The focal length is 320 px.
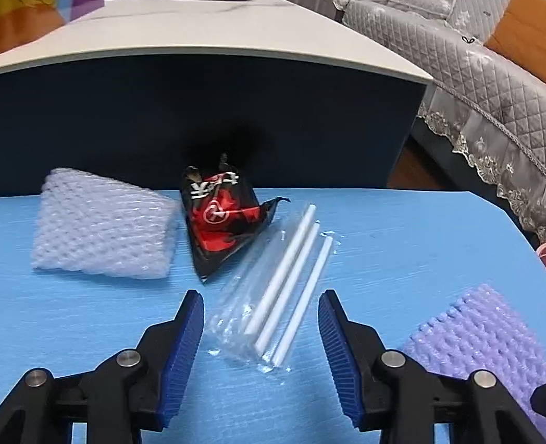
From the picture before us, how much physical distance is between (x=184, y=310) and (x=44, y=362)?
0.289 ft

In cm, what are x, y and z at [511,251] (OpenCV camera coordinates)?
(21.6, 2.7, 23.0)

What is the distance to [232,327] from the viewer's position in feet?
0.492

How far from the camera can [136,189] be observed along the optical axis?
16.7 cm

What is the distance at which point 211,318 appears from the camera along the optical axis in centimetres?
15.2

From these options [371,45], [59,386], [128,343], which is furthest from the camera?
[371,45]

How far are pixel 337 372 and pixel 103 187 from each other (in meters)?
0.151

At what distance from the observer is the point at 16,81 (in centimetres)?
13.2

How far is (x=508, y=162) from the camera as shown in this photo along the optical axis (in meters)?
0.588

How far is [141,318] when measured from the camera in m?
0.144

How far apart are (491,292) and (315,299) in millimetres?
135

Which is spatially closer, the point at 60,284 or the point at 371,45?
the point at 60,284

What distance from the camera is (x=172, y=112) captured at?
176 mm

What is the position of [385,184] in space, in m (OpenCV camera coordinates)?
(0.096, -0.032, 0.260)

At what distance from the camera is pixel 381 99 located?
0.198 metres

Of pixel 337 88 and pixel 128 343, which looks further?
pixel 337 88

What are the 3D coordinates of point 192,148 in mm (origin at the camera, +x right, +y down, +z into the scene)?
(-51, -47, 196)

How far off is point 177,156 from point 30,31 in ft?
0.523

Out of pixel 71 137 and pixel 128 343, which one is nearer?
pixel 128 343

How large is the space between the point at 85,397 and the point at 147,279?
10.0cm

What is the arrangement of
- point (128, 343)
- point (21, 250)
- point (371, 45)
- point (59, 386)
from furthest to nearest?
point (371, 45) → point (21, 250) → point (128, 343) → point (59, 386)

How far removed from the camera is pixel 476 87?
2.144 ft

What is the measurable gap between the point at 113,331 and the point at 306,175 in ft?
0.542
